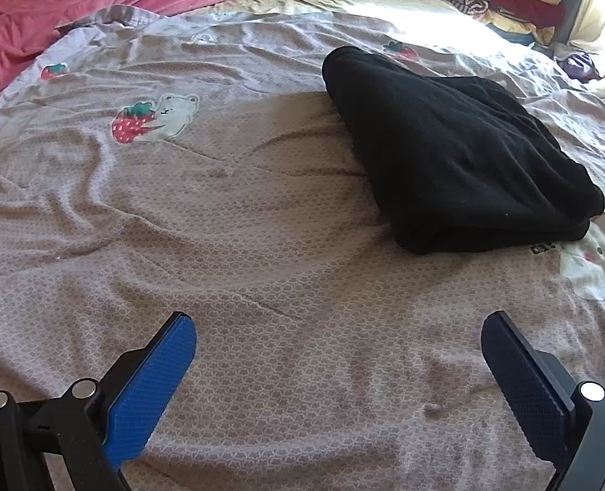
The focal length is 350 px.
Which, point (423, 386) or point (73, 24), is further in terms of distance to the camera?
point (73, 24)

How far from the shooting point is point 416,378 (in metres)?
0.17

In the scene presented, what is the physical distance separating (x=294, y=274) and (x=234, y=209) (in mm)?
71

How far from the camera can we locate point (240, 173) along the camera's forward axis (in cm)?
26.6

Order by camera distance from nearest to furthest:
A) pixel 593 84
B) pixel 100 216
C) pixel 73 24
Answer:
pixel 100 216, pixel 73 24, pixel 593 84

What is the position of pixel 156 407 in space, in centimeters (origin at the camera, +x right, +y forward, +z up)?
(-4.0, 8.2, -4.3)

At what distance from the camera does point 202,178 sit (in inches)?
10.28

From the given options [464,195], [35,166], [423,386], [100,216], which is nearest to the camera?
[423,386]

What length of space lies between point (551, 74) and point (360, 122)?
2.046 ft

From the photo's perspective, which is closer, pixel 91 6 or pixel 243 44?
pixel 243 44

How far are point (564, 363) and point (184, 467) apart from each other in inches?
8.87

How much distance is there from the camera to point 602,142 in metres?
0.38

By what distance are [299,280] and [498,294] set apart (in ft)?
0.42

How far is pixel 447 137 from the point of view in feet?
0.70

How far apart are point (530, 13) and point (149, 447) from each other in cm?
212.1

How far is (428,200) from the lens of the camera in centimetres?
19.0

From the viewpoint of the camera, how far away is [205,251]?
21.0 cm

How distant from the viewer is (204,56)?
16.23 inches

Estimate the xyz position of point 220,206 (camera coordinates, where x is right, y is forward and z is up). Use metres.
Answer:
(-0.057, 0.241, 0.027)

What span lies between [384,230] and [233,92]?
23.5 cm

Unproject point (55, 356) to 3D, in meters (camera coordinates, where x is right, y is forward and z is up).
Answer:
(-0.135, 0.151, -0.062)

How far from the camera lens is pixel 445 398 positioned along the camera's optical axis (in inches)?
6.30

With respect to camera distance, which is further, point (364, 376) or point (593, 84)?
point (593, 84)
